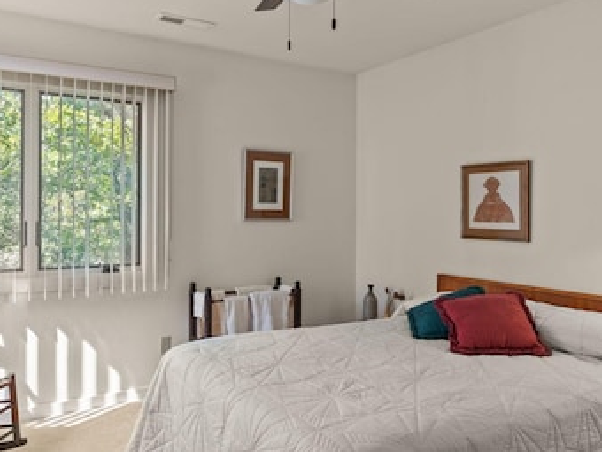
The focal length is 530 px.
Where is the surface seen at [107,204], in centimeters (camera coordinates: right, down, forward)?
(-132, -14, 355)

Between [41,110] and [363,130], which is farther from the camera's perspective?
[363,130]

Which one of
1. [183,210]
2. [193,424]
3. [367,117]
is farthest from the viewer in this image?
[367,117]

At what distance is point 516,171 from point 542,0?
3.26ft

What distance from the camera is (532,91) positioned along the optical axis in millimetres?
3338

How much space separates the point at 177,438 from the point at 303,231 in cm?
240

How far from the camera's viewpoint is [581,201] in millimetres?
3108

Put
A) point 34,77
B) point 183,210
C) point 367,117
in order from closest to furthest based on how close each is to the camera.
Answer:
point 34,77, point 183,210, point 367,117

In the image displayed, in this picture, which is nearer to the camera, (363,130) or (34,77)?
(34,77)

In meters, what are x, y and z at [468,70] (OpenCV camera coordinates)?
(1.14, -1.08, 3.73)

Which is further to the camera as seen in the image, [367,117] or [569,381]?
[367,117]

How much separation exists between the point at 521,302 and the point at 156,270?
233 centimetres

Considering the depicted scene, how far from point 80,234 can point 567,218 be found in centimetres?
301

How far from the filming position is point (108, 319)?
11.9 feet

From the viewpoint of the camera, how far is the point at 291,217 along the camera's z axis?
14.5 feet

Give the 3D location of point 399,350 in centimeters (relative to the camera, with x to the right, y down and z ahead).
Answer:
(49, 62, 275)

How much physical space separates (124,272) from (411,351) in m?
1.99

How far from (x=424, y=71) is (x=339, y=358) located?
2.46m

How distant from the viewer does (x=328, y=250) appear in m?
4.62

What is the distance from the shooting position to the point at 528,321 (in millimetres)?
2827

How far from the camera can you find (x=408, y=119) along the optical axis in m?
4.22

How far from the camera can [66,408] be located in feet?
11.3

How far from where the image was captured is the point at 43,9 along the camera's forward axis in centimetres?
317
